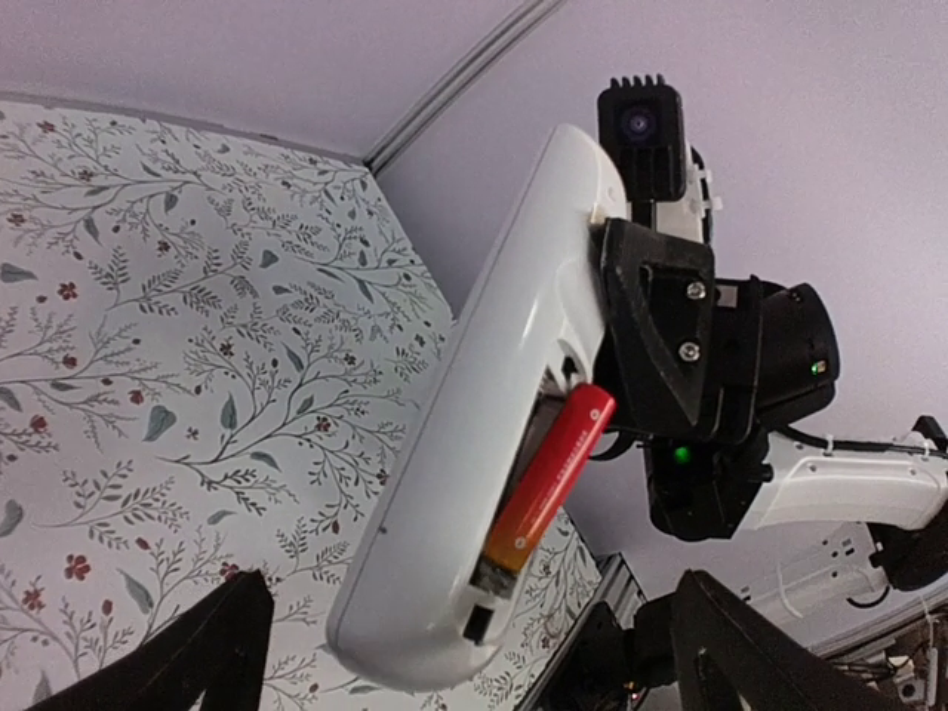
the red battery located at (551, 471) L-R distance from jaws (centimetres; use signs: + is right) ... +1.6
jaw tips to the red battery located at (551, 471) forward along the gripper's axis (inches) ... 0.7
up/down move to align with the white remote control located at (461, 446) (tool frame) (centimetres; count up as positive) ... +3.5
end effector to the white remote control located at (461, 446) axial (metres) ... 0.008
